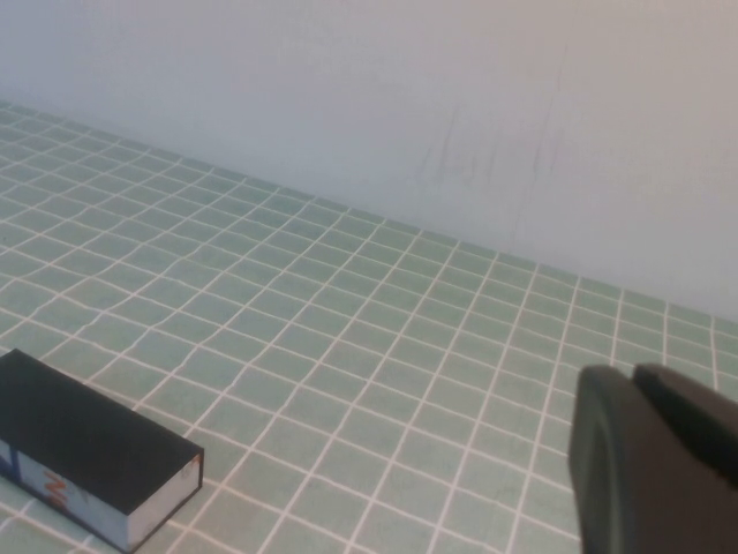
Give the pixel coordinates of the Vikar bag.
I can't tell, because I don't see any Vikar bag.
From where this photo was taken, how far away is the plain wall at pixel (404, 115)? Answer in m. Roughly is fine. Tell me briefly.
I'd say 0.81 m.
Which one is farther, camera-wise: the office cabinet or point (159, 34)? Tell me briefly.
I can't see the office cabinet here.
Find the case and give the pixel.
(87, 463)
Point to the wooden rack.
I can't tell, because I don't see any wooden rack.
